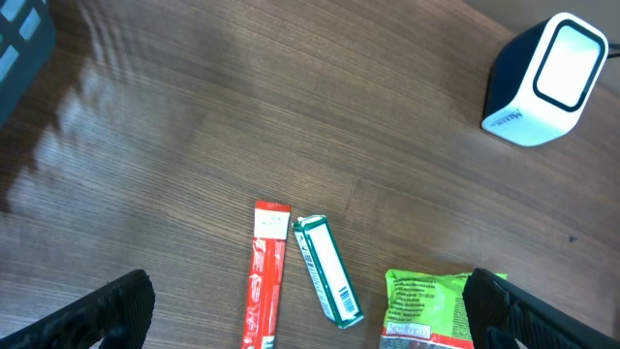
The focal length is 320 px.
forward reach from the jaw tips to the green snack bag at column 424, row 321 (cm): 14.1
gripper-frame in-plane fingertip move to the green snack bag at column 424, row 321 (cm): right: 11.2, down: 19.0
